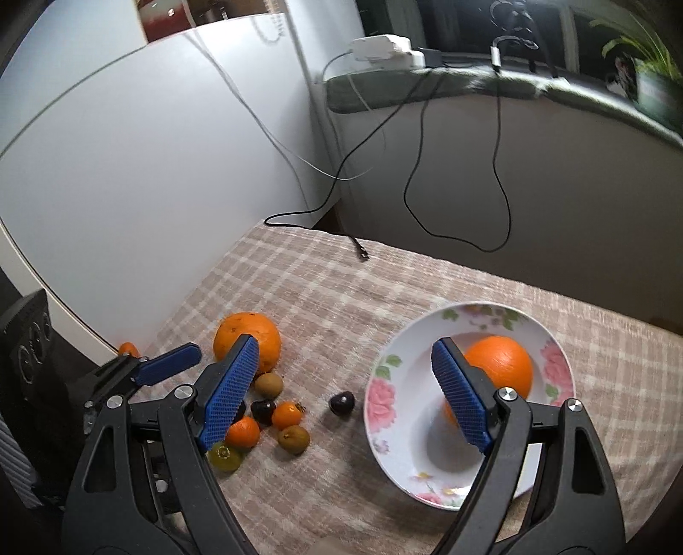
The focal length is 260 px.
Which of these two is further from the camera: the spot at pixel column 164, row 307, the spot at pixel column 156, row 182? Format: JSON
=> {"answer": "spot at pixel column 164, row 307"}
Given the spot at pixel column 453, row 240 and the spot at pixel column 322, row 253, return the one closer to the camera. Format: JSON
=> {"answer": "spot at pixel column 322, row 253"}
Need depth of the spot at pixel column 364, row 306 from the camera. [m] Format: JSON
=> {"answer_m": 0.288}
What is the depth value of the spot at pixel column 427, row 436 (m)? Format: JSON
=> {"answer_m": 0.175}
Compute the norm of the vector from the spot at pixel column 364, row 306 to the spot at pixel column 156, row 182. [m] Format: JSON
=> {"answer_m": 0.347}
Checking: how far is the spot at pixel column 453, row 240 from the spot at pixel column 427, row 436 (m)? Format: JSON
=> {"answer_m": 0.498}
